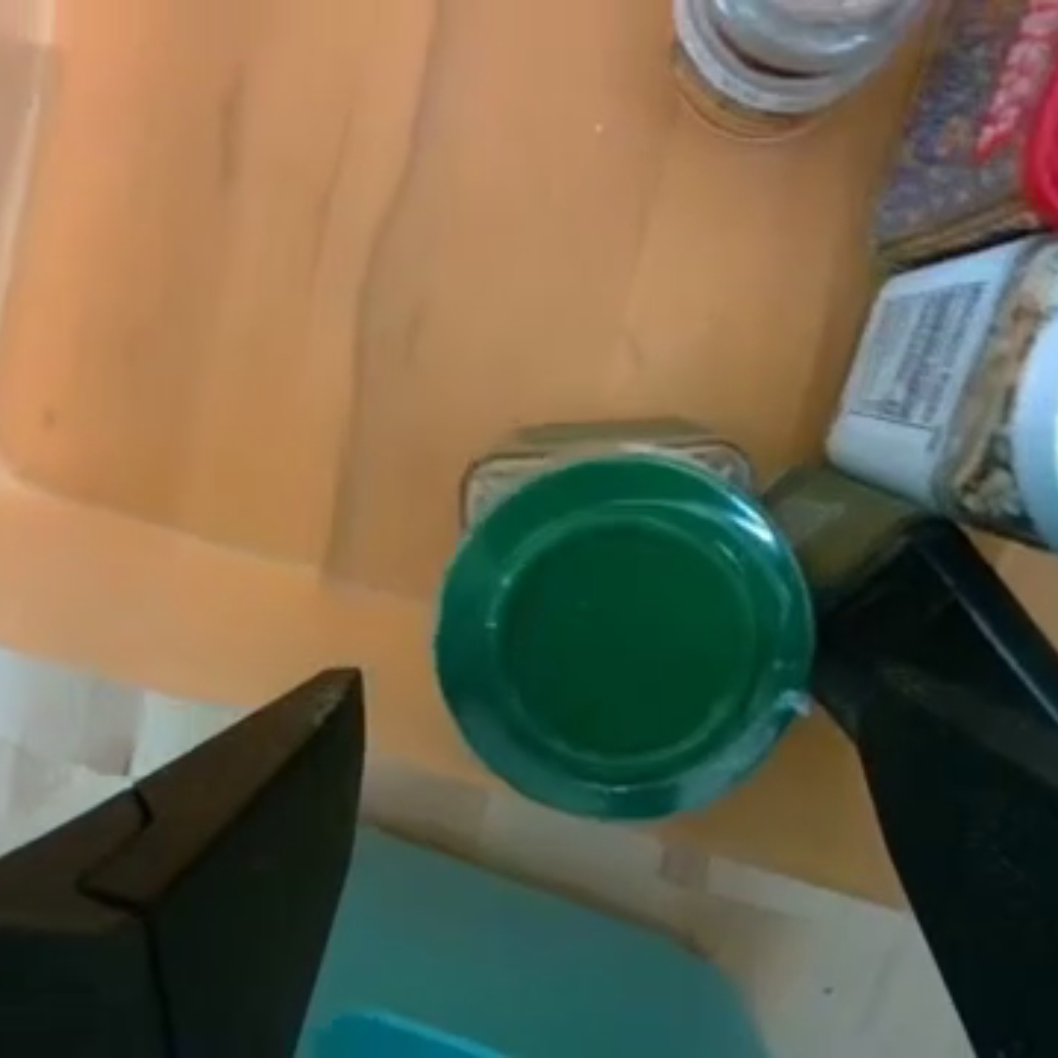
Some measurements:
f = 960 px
(1) If you cut the picture in two and binned the half with the jar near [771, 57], which half, right or left, did you bin?
Solution: Right.
(2) Does the jar miss out on being the more distant of it and the green cap near [627, 618] from the lens?
Solution: No.
(3) A gripper starting at the camera moves straight at a fixed speed. Which of the green cap near [627, 618] or the jar takes less time to reach?
Solution: The green cap.
(4) Ranked by vertical place in the image, with rank 1 nearest the top edge, which of the jar or the green cap near [627, 618] has the higher-numbered rank?
Solution: The green cap.
